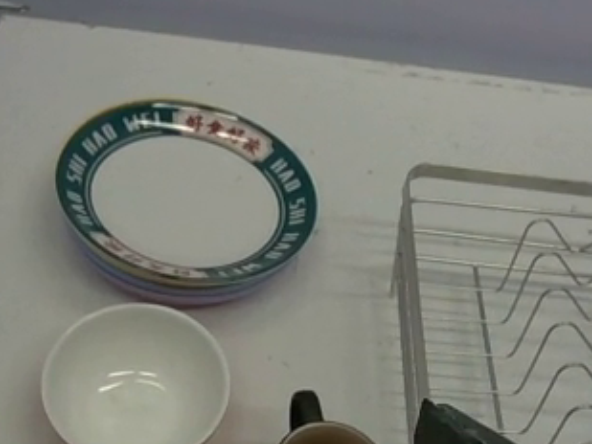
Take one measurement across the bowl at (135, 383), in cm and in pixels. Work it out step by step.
Physical size ≈ 11.7 cm
Edges: (41, 387), (228, 387)
Size in the image = 228 - 41 = 187 px
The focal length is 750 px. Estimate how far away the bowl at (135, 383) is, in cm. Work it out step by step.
Distance from the camera = focal length × physical size / size in the image = 750 × 11.7 / 187 = 46.9 cm
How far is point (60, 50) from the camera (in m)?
0.728
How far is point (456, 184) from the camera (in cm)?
67.4
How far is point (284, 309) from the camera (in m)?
0.577
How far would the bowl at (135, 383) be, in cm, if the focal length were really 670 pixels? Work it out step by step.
Distance from the camera = focal length × physical size / size in the image = 670 × 11.7 / 187 = 41.9 cm
